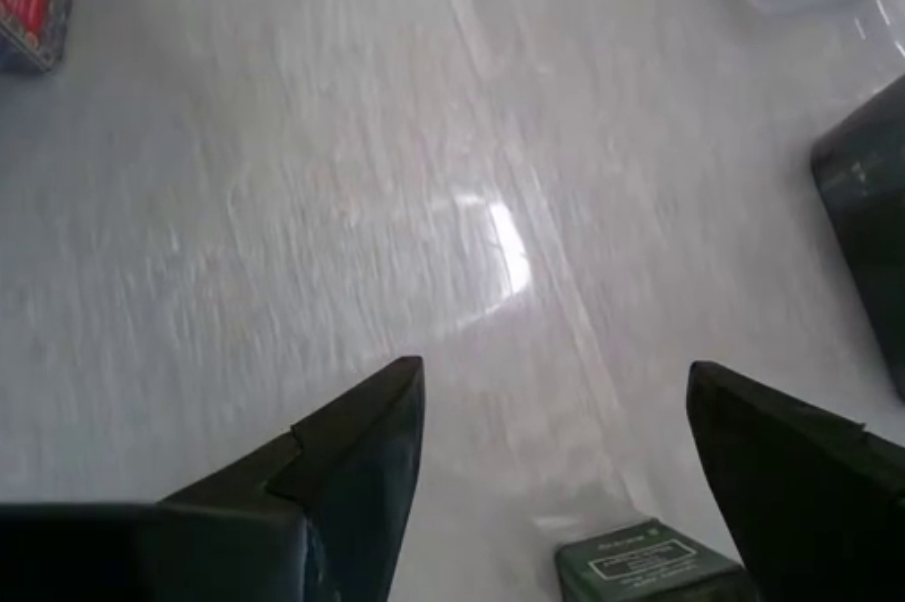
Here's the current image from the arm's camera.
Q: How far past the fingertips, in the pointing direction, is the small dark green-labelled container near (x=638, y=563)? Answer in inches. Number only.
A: 3.6
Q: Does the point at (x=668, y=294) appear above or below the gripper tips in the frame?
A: above
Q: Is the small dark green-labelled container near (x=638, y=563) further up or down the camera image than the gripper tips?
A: down
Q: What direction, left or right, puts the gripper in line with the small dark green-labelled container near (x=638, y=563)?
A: right
